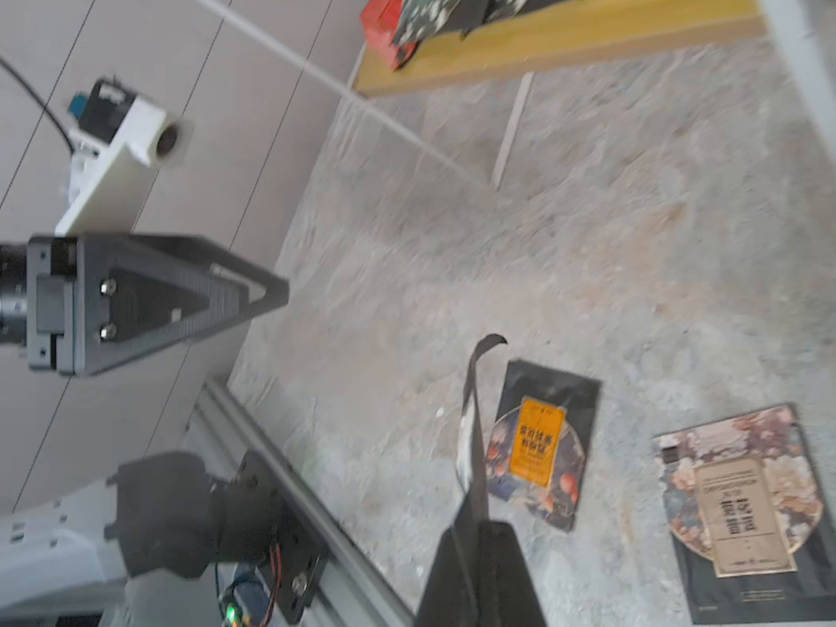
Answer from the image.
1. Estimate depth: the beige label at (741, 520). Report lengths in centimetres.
Around 27.9 centimetres.
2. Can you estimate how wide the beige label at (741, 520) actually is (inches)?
Around 1.4 inches.
